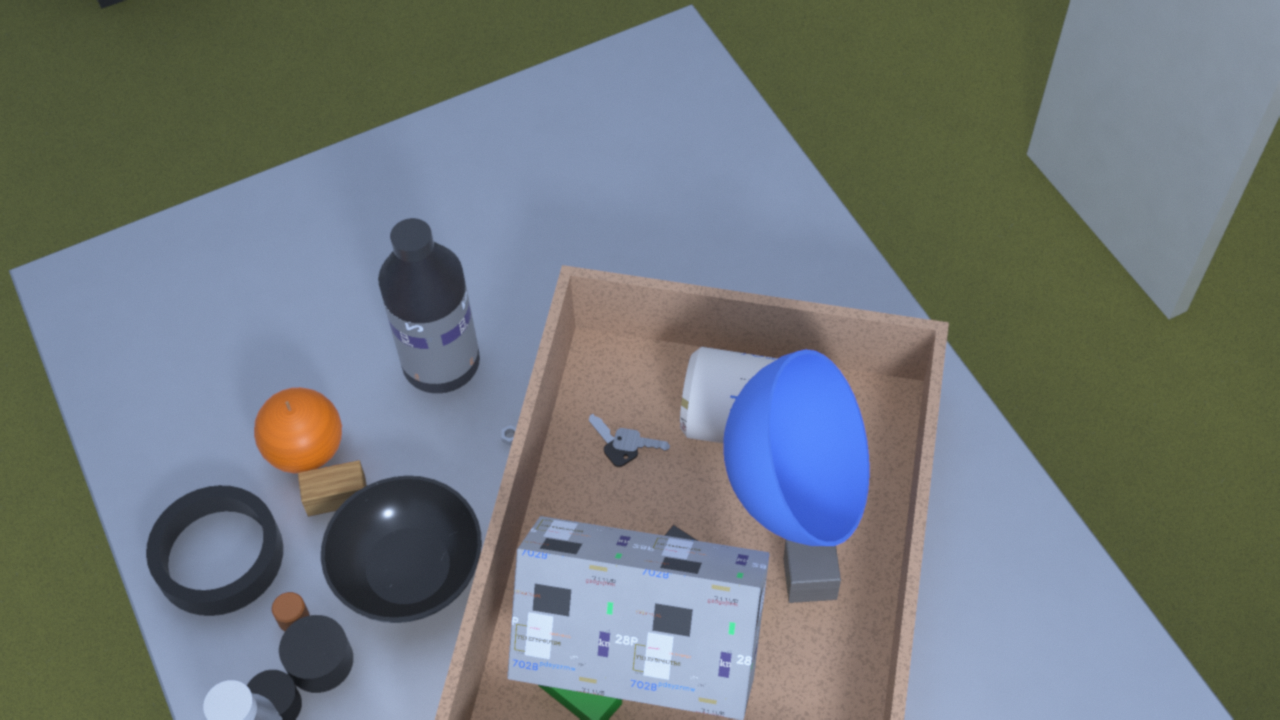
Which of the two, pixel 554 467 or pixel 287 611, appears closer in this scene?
pixel 287 611

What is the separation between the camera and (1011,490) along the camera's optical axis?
1186 mm

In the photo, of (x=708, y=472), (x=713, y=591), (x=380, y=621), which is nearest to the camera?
(x=713, y=591)

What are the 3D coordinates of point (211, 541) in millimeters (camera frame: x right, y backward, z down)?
(-323, -1177, 137)

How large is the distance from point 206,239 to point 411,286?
287 mm

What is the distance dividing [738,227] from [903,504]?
0.957 ft

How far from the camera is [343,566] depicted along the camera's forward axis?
3.761 feet

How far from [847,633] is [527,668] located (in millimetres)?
239

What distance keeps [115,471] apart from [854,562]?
1.877ft

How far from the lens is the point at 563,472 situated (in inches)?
47.21

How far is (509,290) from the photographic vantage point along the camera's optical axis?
1.298 metres

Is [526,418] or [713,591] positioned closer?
[713,591]

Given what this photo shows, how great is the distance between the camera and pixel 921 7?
273.9 centimetres

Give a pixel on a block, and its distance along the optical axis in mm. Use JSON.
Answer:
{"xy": [330, 486], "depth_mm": 1170}

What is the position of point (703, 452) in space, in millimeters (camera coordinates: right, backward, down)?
(49, -1206, 71)

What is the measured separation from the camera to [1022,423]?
2.276 metres

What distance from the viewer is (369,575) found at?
1.154 metres

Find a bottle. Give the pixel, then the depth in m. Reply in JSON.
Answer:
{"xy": [428, 310], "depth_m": 1.149}

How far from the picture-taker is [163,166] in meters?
2.579
